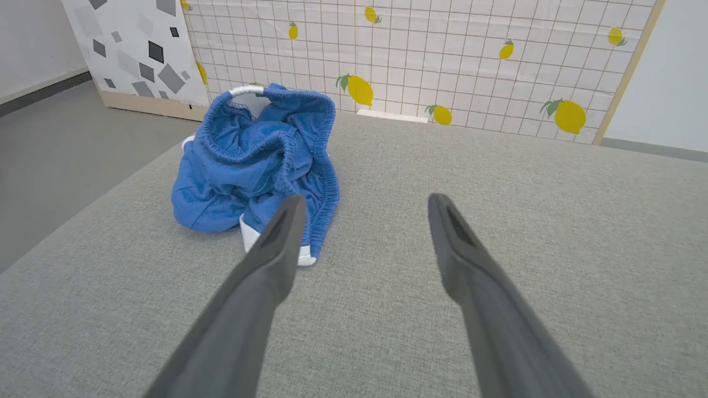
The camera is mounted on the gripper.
<question>Tell me the distance between the camera and point column 386, row 82. A rough figure will do.</question>
<answer>Roughly 36 in</answer>
<question>Tell me the distance between the camera and the garment at column 256, row 160. A rough figure will do.</question>
<answer>Roughly 10 in</answer>
<question>Tell me the distance between the camera and point column 100, row 209. A rough figure will do.</question>
<answer>Roughly 13 in</answer>
<question>Tell me the distance between the camera and point column 616, row 120. A rough figure will do.</question>
<answer>Roughly 38 in</answer>
<question>Tell me the distance between the camera and point column 300, row 31. A rough figure will do.</question>
<answer>Roughly 35 in</answer>
<question>Tell me the distance between the camera and point column 52, row 2. A rough figure will do.</question>
<answer>Roughly 50 in</answer>
<question>From where the camera stands, is point column 409, row 270 or point column 319, row 368 closer?</question>
<answer>Point column 319, row 368</answer>
